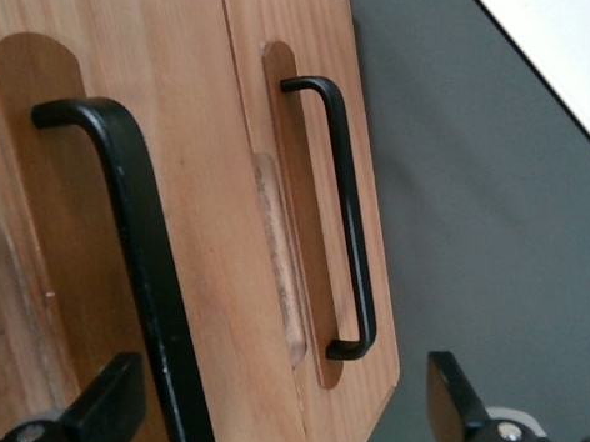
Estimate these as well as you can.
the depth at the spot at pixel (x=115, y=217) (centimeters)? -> 13.2 centimeters
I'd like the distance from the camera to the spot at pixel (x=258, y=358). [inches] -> 9.2 inches
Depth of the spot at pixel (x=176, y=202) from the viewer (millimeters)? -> 194 millimeters
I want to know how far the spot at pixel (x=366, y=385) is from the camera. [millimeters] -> 352 millimeters
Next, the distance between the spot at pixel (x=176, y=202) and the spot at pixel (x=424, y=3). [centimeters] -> 25.7 centimeters
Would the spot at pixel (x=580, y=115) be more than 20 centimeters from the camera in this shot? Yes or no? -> yes
